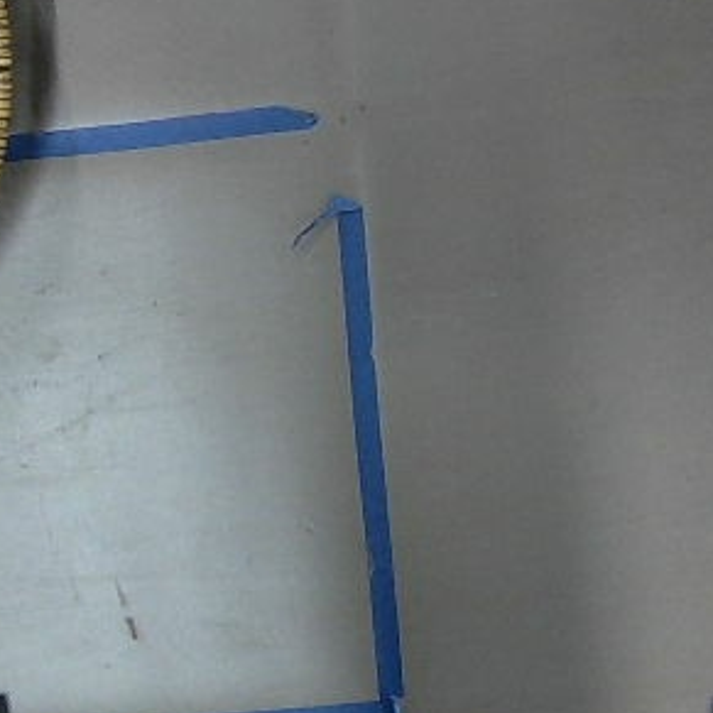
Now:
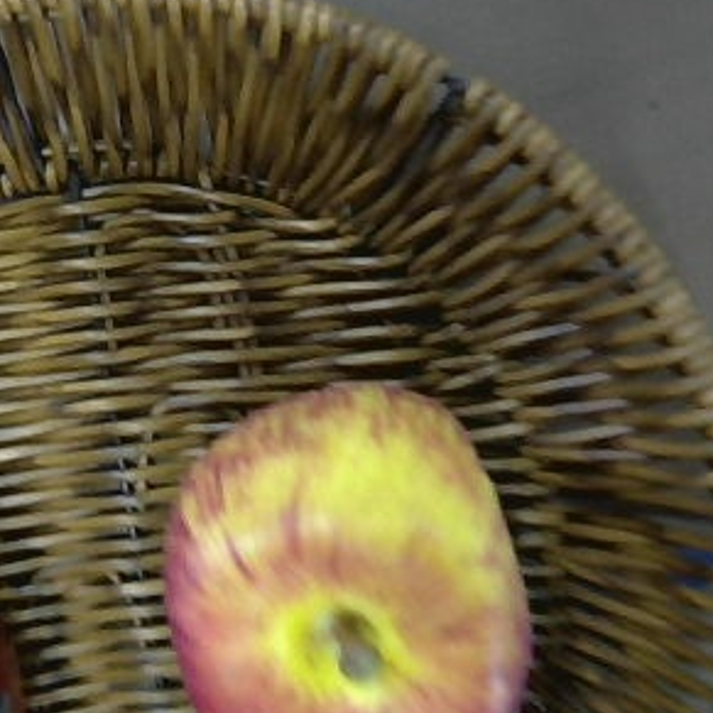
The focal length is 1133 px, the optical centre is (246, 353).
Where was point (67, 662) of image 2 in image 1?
out of view
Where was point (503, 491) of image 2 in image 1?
out of view
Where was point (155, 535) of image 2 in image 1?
out of view
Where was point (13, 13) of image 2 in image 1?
out of view
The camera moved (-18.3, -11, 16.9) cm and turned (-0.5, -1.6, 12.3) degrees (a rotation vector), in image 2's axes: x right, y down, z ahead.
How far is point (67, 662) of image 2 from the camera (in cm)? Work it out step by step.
In image 1: out of view, so can't triangulate
Depth by eye ~ 25.1 cm
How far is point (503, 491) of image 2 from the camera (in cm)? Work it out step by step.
In image 1: out of view, so can't triangulate
Depth by eye ~ 24.4 cm
